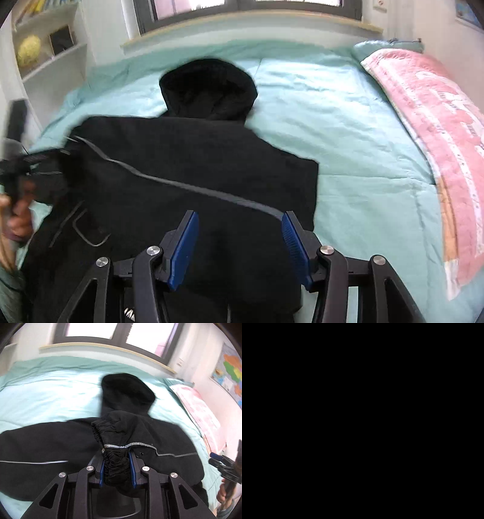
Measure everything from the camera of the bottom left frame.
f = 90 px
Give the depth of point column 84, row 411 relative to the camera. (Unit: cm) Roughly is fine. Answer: Estimated at 34 cm.
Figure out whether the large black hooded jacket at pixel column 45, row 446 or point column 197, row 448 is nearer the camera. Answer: That's the large black hooded jacket at pixel column 45, row 446.
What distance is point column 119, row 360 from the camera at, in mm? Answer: 632 mm, roughly.
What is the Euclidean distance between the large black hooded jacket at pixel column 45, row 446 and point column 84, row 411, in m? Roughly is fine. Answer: roughly 0.20 m
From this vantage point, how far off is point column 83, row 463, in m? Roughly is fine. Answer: 0.21 m.
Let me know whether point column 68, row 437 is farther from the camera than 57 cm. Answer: no
